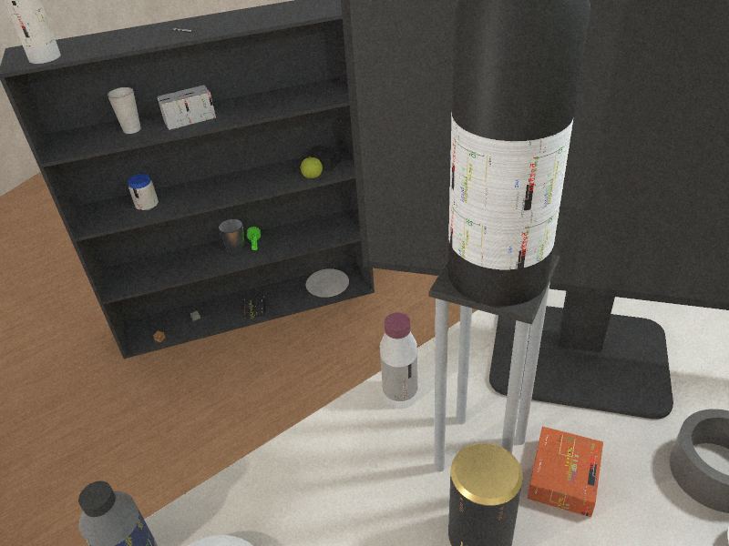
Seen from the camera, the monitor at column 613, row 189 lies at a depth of 68.7 cm.
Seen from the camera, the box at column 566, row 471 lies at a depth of 70.0 cm.
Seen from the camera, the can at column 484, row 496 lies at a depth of 58.2 cm.
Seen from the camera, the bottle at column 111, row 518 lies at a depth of 61.4 cm.
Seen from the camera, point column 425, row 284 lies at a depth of 240.7 cm.
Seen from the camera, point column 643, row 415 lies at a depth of 77.6 cm.
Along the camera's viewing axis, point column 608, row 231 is 72.1 cm out.
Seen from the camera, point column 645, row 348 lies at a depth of 85.2 cm.
